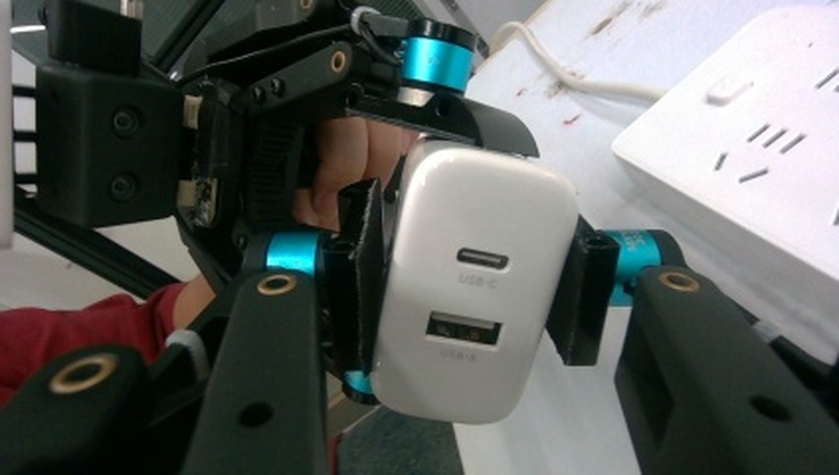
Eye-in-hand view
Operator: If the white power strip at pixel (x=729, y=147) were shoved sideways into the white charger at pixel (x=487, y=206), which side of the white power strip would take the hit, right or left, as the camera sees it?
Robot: Left
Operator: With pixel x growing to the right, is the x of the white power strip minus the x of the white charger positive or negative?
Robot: Positive
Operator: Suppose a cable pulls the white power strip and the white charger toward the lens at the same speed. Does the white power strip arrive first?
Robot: No
